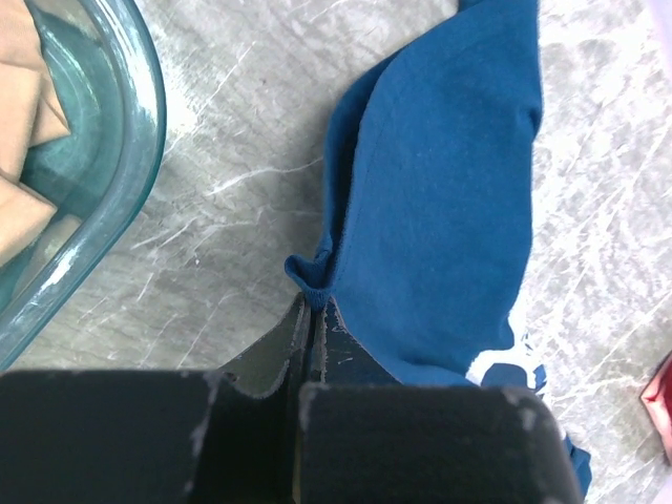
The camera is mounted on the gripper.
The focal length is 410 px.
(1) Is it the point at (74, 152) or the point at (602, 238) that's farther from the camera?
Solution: The point at (602, 238)
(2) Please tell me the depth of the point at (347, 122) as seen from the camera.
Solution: 25.5 centimetres
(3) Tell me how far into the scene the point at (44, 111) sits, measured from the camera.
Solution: 20.5 centimetres
